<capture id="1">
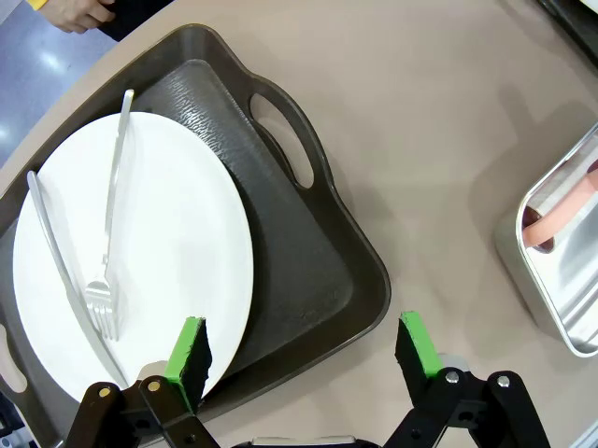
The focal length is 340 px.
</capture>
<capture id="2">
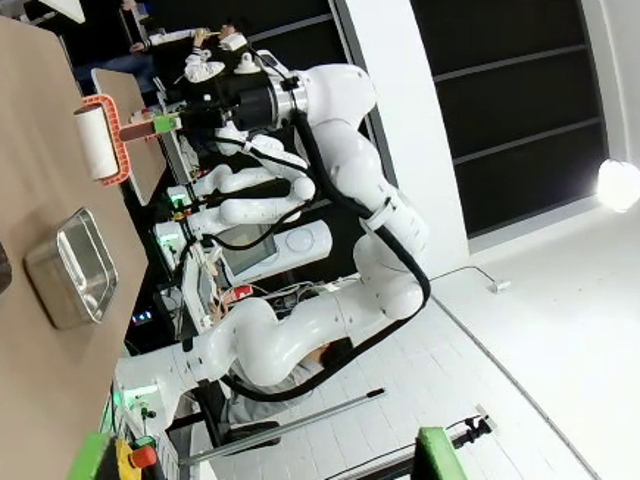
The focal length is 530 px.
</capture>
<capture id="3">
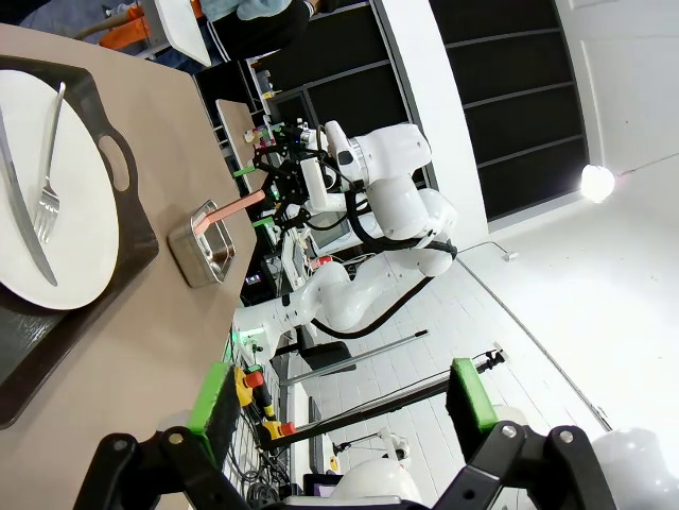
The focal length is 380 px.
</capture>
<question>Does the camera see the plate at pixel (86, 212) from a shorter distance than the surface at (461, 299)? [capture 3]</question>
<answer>yes</answer>
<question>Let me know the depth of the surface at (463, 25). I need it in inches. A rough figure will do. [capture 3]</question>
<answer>172</answer>
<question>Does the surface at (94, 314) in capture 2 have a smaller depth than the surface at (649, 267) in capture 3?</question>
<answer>yes</answer>
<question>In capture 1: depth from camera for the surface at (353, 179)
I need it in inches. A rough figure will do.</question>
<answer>10</answer>
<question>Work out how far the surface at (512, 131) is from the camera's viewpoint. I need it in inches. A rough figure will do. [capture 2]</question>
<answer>216</answer>
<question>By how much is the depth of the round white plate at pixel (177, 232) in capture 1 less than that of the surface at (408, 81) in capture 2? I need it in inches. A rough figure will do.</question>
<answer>187</answer>
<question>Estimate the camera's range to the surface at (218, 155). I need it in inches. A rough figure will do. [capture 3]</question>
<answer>44</answer>
